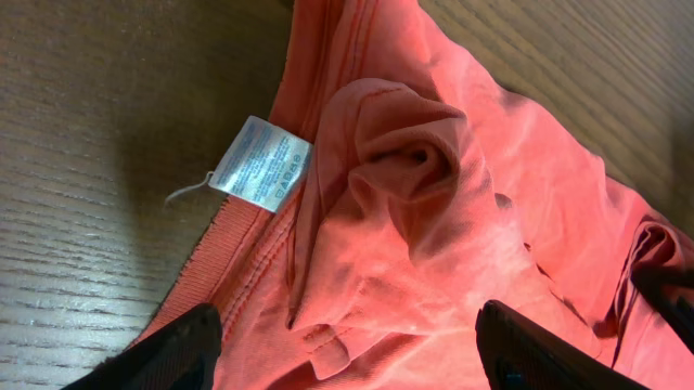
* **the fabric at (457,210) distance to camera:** 13.7cm
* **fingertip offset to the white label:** Left 3.3cm, up 2.3cm and forward 5.8cm
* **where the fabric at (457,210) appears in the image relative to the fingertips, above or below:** Above
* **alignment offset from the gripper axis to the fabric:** Right 4.2cm and up 0.7cm
